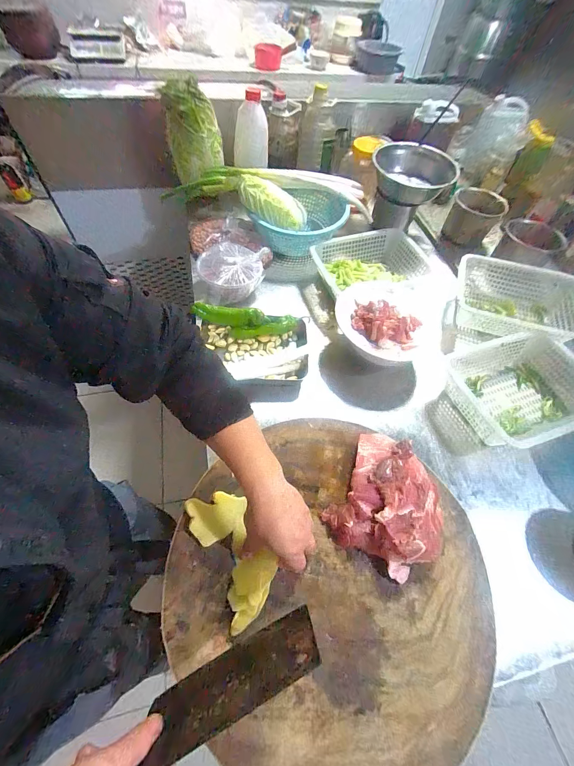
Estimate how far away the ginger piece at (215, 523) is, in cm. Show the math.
Endpoints: (234, 495), (234, 554)
True size ≈ 8.8 cm
Size in the image = 554 - 495 = 59 px
Focal length ≈ 300 px
Distance from the camera = focal length * true size / size in the image = 300 * 8.8 / 59 = 44.7 cm
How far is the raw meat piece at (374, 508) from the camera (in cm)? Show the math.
Endpoints: (409, 442), (356, 550)
True size ≈ 18.5 cm
Size in the image = sqrt((409 - 356)^2 + (550 - 442)^2) = 120 px
Distance from the camera = focal length * true size / size in the image = 300 * 18.5 / 120 = 46.2 cm
